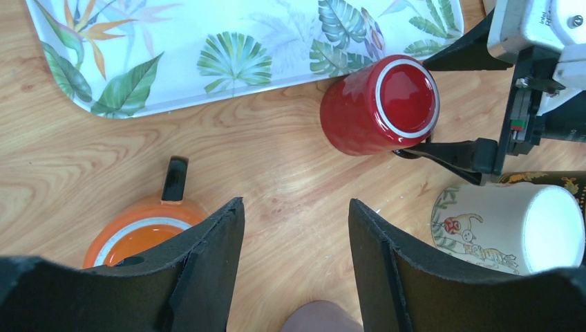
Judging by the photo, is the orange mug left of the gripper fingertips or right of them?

left

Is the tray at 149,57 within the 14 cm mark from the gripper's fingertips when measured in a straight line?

No.

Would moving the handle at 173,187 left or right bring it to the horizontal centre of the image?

right

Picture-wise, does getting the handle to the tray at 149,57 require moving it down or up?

up

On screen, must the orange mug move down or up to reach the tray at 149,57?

up

